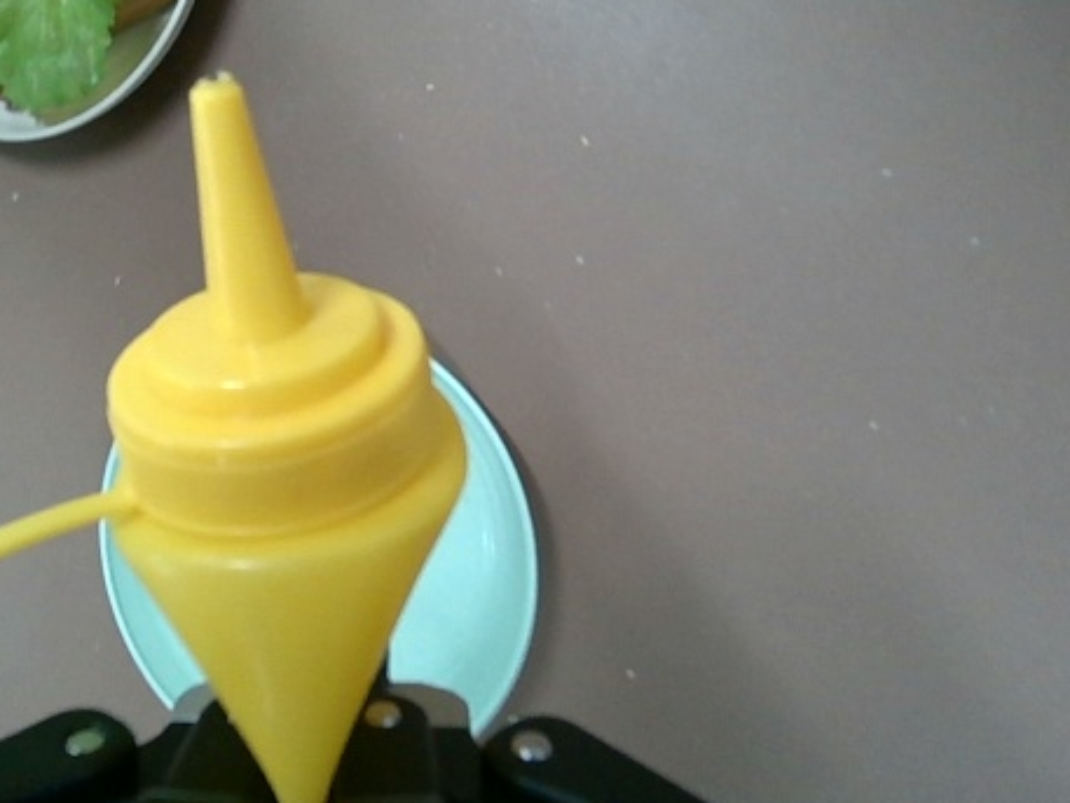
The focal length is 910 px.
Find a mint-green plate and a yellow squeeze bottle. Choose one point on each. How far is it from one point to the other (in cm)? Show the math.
Mint-green plate: pixel (467, 623), depth ≈ 36.8 cm
Yellow squeeze bottle: pixel (289, 441), depth ≈ 9.5 cm
Offset in the image plane ≈ 11.8 cm
Depth offset = 36.8 - 9.5 = 27.3 cm
Straight-line distance = √(offset in the image plane² + depth offset²) = √(11.8² + 27.3²) = 29.7 cm
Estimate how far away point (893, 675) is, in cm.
32.3
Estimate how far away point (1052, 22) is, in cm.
30.3
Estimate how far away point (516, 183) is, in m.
0.37
